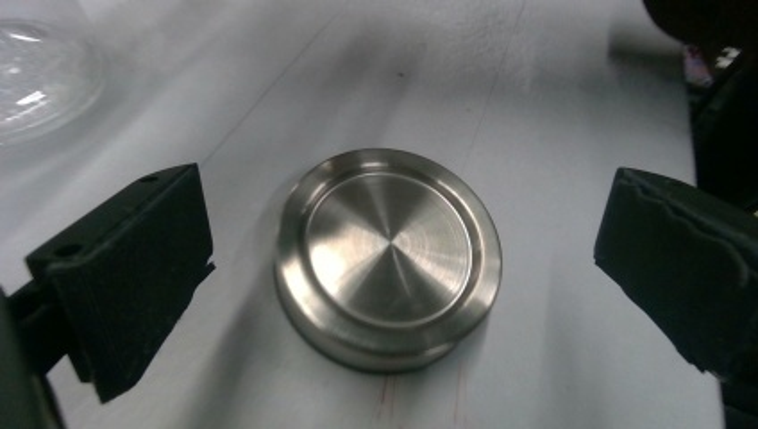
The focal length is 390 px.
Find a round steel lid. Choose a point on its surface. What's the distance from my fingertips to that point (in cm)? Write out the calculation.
Where the fingertips would meet: pixel (396, 197), depth ≈ 10.8 cm
Round steel lid: pixel (388, 258), depth ≈ 11.8 cm
Forward = object depth - fingertip depth = 11.8 - 10.8 = 1.0 cm
Right of the fingertips ≈ -0.2 cm
Down from the fingertips ≈ 1.8 cm
Distance = sqrt(forward^2 + right^2 + down^2) = sqrt(1.0^2 + (-0.2)^2 + 1.8^2) = 2.1 cm
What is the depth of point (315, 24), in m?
0.198
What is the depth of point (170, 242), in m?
0.073
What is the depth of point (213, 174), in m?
0.143
